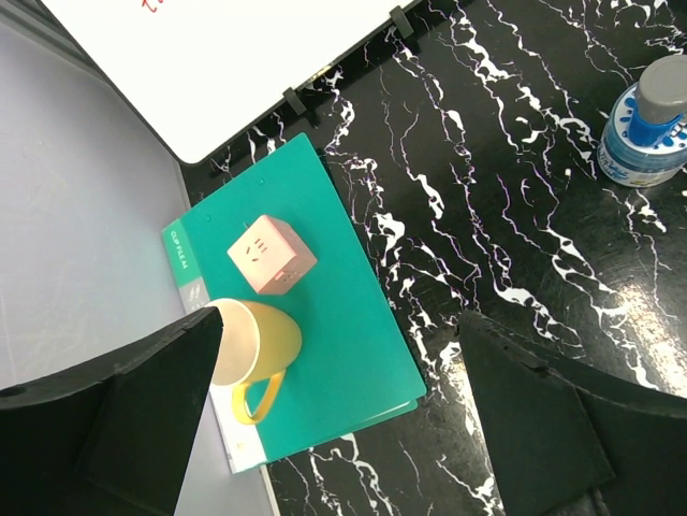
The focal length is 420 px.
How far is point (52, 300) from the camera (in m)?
0.381
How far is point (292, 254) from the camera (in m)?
0.419
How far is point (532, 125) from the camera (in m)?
0.398
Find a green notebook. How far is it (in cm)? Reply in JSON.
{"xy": [354, 376], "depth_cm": 43.3}
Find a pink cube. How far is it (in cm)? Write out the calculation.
Location: (271, 255)
Edge pixels: (245, 231), (296, 282)
Size in the image = sqrt((296 - 245)**2 + (282 - 231)**2) = 72 px
Physical size ~ 7.7 cm
Depth = focal length * physical size / size in the image = 420 * 7.7 / 72 = 44.9 cm
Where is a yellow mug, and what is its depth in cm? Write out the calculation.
Location: (261, 343)
Edge pixels: (253, 301), (261, 421)
Size in the image = sqrt((261 - 253)**2 + (421 - 301)**2) = 120 px
Physical size ~ 11.3 cm
Depth = focal length * physical size / size in the image = 420 * 11.3 / 120 = 39.5 cm
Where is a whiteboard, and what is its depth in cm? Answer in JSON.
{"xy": [201, 67], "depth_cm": 47.8}
